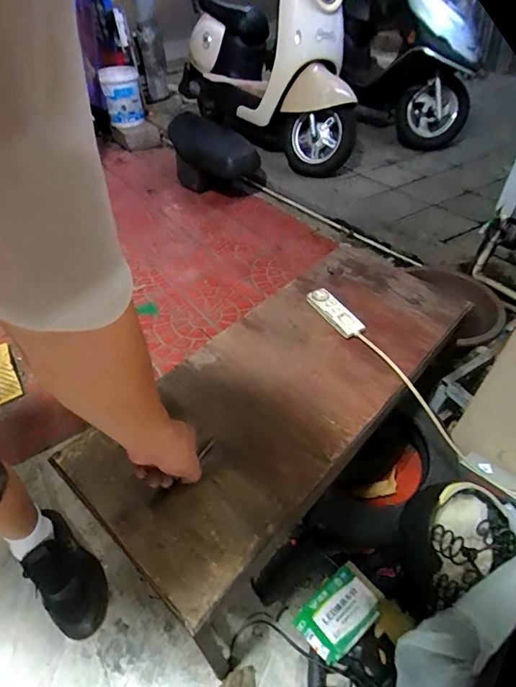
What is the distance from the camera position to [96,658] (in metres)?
0.77

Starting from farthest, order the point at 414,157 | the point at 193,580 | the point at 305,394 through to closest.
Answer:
the point at 414,157 > the point at 305,394 > the point at 193,580

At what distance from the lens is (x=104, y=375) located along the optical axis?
15.03 inches

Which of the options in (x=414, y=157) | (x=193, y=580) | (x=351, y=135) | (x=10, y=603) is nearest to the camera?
(x=193, y=580)

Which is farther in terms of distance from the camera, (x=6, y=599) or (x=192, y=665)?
(x=6, y=599)

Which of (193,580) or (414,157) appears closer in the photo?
(193,580)

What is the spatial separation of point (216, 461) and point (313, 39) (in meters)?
2.04

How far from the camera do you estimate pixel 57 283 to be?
23.8 centimetres

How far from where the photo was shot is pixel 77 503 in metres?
0.98

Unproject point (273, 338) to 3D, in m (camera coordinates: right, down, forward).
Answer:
(0.032, -0.011, 0.841)

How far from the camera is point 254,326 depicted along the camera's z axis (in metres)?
0.86

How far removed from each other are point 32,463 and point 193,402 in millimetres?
610

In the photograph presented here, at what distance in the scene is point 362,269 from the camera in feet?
3.23

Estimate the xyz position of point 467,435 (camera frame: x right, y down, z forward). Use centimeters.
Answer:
(46.9, 20.6, 91.7)

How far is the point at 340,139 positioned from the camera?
7.236 feet

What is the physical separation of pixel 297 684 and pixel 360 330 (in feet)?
2.19

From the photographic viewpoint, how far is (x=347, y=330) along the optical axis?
833 mm

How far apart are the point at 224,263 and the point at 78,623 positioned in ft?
4.30

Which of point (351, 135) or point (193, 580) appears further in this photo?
point (351, 135)

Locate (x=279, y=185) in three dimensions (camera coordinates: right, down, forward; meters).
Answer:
(0.129, -0.962, 2.490)

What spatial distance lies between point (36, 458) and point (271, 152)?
2060 millimetres

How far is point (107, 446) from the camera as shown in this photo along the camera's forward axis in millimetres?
673

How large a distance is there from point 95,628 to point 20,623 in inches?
6.47
